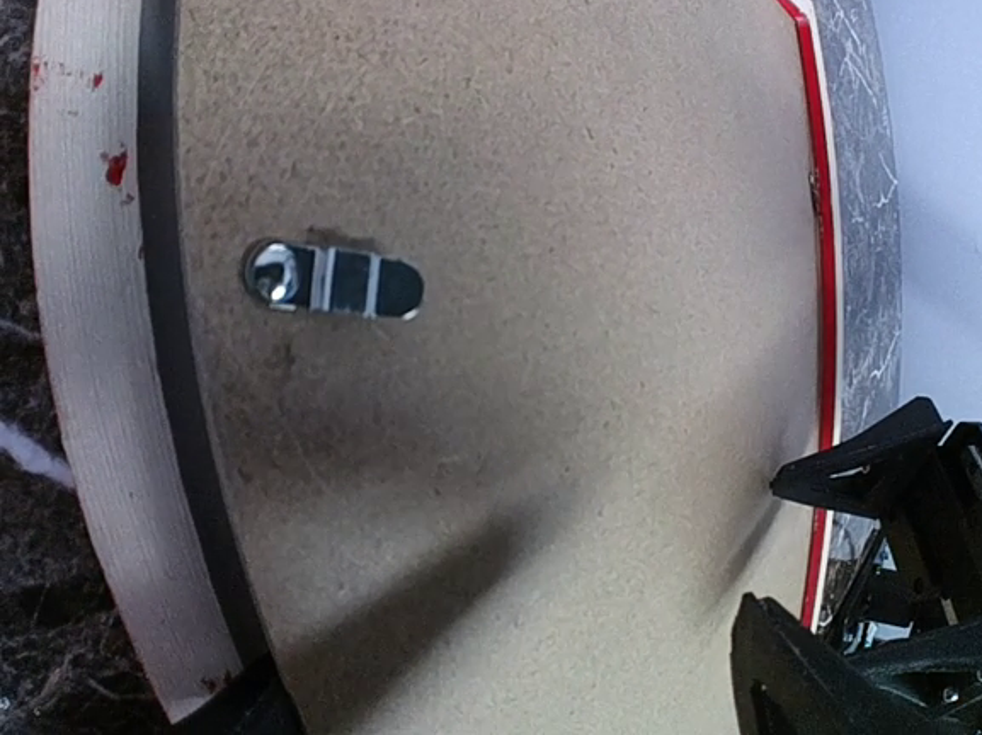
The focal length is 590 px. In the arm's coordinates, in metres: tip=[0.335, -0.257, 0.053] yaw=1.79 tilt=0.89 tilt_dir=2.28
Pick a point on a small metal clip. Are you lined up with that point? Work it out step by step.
Small metal clip: at (290, 276)
Spot straight below the gripper: (485, 610)
Offset right in the picture ≈ -0.035 m
Offset up in the picture ≈ 0.063 m
Picture right, in the arm's axes = (cos(yaw), sin(yaw)) = (cos(1.79), sin(1.79)) = (-0.217, 0.976)
Picture up, in the arm's axes = (-sin(yaw), cos(yaw)) = (-0.976, -0.217)
Move = offset right × picture right + offset up × picture up = -0.035 × (-0.217, 0.976) + 0.063 × (-0.976, -0.217) = (-0.054, -0.048) m
Target = tip + move = (0.335, -0.257) + (-0.054, -0.048) = (0.281, -0.305) m
Distance to move = √((-0.054)² + (-0.048)²) = 0.072 m
Lined up (within 0.02 m)? 0.072 ≥ 0.02, so no
